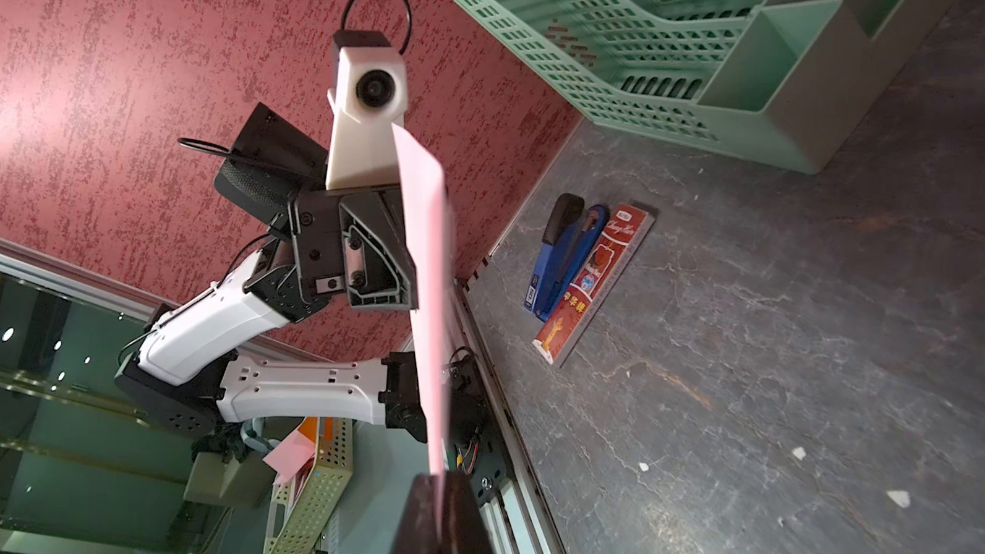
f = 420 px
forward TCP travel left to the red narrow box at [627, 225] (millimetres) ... 378
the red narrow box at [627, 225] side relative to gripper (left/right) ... right
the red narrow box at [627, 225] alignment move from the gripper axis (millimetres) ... right 213 / down 90
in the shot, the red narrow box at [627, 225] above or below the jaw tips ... above
